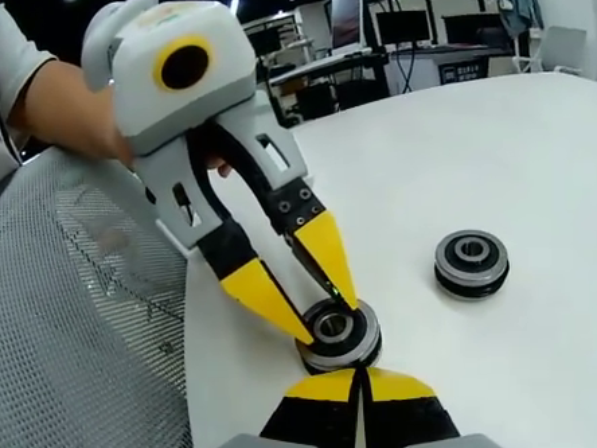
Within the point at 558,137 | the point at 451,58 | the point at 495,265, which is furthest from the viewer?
the point at 451,58

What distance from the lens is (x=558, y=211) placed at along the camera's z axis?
0.147 m

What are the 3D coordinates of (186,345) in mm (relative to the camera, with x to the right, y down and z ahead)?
(-81, 81, 174)

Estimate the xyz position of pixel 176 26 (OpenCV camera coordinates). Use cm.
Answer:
(-5.1, -7.6, 8.4)

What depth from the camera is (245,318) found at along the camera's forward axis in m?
0.177

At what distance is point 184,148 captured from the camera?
0.126 m

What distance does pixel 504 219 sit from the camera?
16.4cm

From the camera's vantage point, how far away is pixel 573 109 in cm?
29.3

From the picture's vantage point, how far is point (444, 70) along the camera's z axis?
1.600 meters

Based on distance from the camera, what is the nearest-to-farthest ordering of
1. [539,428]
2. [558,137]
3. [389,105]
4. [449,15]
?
[539,428]
[558,137]
[389,105]
[449,15]

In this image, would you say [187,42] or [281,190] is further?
[281,190]

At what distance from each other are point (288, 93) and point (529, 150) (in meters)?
3.576

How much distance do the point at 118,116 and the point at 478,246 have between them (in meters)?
0.183

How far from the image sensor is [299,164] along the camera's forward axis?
0.461 feet

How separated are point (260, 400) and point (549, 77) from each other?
3.297ft

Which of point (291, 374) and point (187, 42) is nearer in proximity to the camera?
point (187, 42)

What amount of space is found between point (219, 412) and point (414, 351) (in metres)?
0.108

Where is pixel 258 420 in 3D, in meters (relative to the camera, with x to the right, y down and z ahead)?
(-0.024, 0.095, 0.115)

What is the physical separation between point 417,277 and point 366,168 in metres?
0.168

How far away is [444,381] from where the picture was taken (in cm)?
10.0

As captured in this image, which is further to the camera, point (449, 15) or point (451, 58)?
point (449, 15)

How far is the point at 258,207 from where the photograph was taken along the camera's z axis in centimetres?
30.2

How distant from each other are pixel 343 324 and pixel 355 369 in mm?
24
